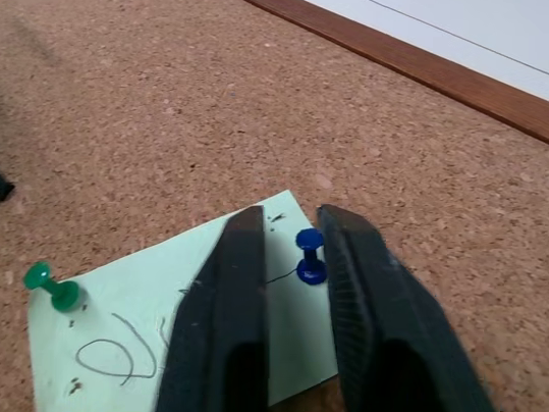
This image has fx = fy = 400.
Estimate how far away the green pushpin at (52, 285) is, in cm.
9.5
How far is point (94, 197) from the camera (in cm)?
12.5
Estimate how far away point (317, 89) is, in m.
0.15
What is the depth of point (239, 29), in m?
0.19
